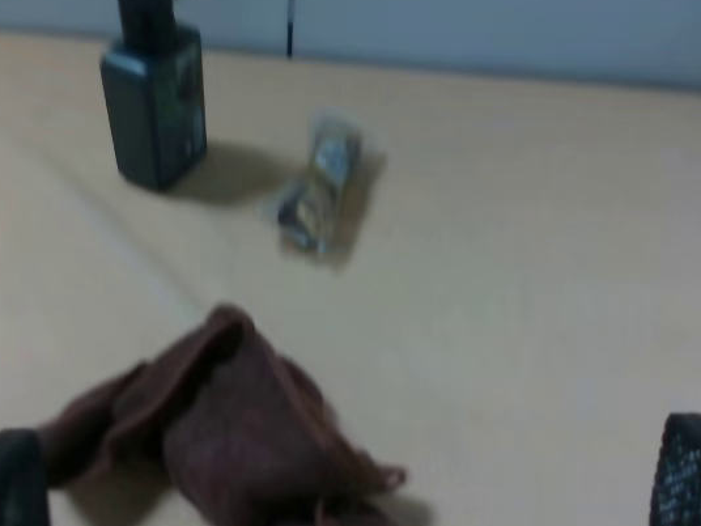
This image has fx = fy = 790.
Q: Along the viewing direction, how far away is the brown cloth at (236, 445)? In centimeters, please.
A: around 36.0cm
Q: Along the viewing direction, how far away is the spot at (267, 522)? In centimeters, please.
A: around 35.1cm
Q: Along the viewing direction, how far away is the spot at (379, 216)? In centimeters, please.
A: around 55.7cm
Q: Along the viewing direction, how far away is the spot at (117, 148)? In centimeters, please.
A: around 53.4cm
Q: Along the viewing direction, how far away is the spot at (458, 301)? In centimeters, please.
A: around 51.0cm
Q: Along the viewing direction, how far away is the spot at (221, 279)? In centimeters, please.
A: around 50.1cm
